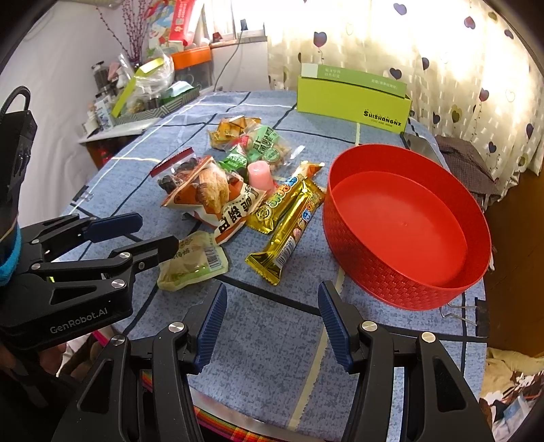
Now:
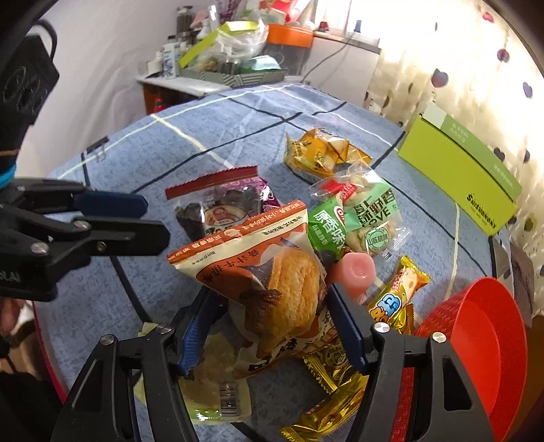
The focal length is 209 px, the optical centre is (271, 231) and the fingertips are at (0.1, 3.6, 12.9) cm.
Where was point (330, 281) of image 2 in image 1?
[245, 180]
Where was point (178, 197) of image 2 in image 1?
[157, 175]
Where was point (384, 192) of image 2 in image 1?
[266, 130]
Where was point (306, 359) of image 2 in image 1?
[251, 223]
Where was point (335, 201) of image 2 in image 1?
[237, 147]
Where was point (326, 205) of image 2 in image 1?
[232, 151]
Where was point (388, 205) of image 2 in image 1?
[270, 135]
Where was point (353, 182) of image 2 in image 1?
[247, 135]
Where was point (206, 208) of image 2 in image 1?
[172, 176]
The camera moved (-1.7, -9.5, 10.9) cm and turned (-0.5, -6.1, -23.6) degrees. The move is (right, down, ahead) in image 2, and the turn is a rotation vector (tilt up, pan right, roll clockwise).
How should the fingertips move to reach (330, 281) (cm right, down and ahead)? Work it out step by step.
Match in image 1: (245, 180)
Lens distortion: small
Without the rotation = (245, 180) rotated by (0.5, 6.1, 23.6) degrees = (290, 177)
Disparity in y = 177 - 281 = -104 px
Pixels from centre = 177 - 231 = -54 px
Depth = (focal length * move down - pixels from centre * move ahead) / disparity = (209 * (-9.5) - (-54) * 10.9) / (-104) = (-1985.5 - (-588.6)) / (-104) = -1396.9 / (-104) = 13.4 cm
Right of the camera ≈ 4.0 cm
Down from the camera ≈ 3.4 cm
From the fingertips = (right, down, depth) - fingertips = (4.0, 3.4, 13.4) - (0.1, 3.6, 12.9) = (3.9, -0.2, 0.5) cm
Between the fingers? maybe
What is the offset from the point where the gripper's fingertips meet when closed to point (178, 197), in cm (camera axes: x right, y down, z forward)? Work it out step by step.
Match in image 1: (157, 175)
Lens distortion: too large to triangulate
Depth ≈ 12.7 cm
Right of the camera ≈ -6.1 cm
Down from the camera ≈ -2.2 cm
From the fingertips = (right, down, depth) - fingertips = (-6.1, -2.2, 12.7) - (0.1, 3.6, 12.9) = (-6.2, -5.8, -0.2) cm
Between the fingers? no
